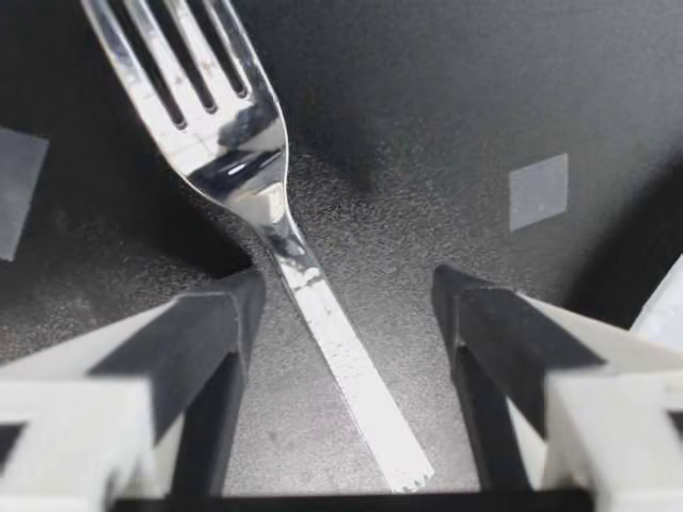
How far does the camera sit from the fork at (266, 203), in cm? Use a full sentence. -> The z-distance from the camera to the fork at (266, 203) is 15.2cm.
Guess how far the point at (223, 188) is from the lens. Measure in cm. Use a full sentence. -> The point at (223, 188) appears at a camera distance of 14.5cm.
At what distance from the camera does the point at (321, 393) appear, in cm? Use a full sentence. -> Relative to the camera, the point at (321, 393) sits at a depth of 19.5cm.
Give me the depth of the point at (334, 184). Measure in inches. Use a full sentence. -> Seen from the camera, the point at (334, 184) lies at a depth of 6.4in.
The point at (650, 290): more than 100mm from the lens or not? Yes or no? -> yes
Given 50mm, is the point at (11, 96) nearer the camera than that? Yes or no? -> no
